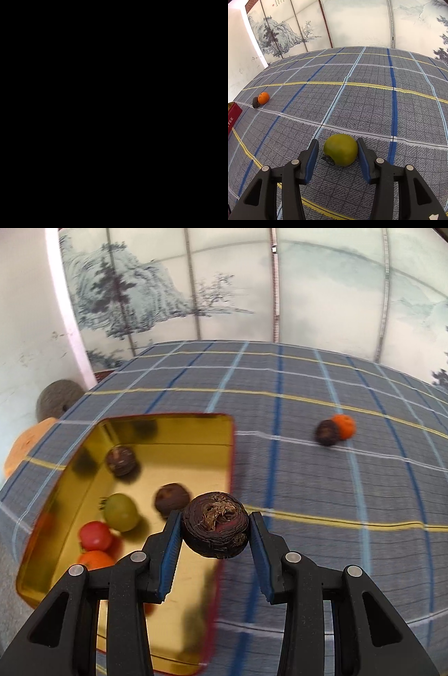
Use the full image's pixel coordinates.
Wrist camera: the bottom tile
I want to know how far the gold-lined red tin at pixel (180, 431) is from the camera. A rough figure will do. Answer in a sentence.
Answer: From the viewpoint of this photo, the gold-lined red tin at pixel (180, 431) is 0.24 m away.
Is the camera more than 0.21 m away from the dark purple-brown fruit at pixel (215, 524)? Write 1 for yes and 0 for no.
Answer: 0
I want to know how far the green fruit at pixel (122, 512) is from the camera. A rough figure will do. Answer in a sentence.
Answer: The estimated depth of the green fruit at pixel (122, 512) from the camera is 0.17 m.
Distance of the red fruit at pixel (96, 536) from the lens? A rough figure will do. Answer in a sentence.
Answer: The distance between the lens and the red fruit at pixel (96, 536) is 0.15 m.
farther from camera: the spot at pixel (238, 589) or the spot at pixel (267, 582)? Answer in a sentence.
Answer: When the spot at pixel (238, 589) and the spot at pixel (267, 582) are compared by camera distance, the farther is the spot at pixel (238, 589).
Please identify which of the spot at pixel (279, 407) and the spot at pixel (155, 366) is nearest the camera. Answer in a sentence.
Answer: When the spot at pixel (279, 407) and the spot at pixel (155, 366) are compared by distance to the camera, the closer is the spot at pixel (279, 407).
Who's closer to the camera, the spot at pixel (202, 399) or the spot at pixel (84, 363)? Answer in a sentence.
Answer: In the depth comparison of the spot at pixel (202, 399) and the spot at pixel (84, 363), the closer one is the spot at pixel (202, 399).
